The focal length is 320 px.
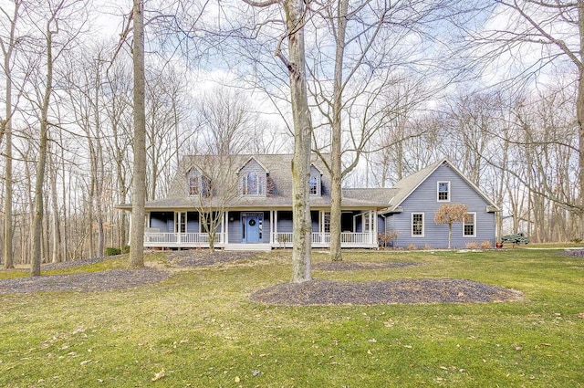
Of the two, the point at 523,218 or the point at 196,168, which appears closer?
the point at 196,168

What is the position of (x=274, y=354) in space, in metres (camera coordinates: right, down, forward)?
(-0.18, 1.67, 3.36)

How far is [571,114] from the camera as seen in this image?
10.5 metres

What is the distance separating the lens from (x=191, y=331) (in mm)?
4090

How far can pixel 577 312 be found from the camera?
4.77 meters

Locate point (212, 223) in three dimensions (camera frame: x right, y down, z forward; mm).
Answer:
(-3718, 1360, 15062)

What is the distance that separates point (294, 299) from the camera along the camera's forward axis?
542 centimetres

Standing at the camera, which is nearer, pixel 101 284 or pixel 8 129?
pixel 101 284

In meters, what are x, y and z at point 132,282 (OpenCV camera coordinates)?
(-3.94, 2.19, 8.01)

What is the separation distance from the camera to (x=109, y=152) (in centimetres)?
2253

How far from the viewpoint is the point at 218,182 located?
14992 mm

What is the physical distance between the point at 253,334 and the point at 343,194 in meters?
19.1

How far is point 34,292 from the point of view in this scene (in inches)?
271

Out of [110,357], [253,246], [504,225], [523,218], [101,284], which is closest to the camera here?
[110,357]

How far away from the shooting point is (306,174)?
6262 millimetres

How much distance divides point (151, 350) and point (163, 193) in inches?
1046

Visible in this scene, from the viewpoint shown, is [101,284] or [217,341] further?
[101,284]

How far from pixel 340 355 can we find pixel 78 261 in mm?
14211

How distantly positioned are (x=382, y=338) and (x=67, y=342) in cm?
367

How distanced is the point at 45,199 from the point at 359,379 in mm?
31080

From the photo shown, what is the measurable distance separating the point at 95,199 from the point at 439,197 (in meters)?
22.7

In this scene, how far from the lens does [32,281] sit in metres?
8.26

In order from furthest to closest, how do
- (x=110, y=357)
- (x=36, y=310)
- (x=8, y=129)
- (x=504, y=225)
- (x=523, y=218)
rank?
(x=504, y=225) > (x=523, y=218) > (x=8, y=129) > (x=36, y=310) > (x=110, y=357)
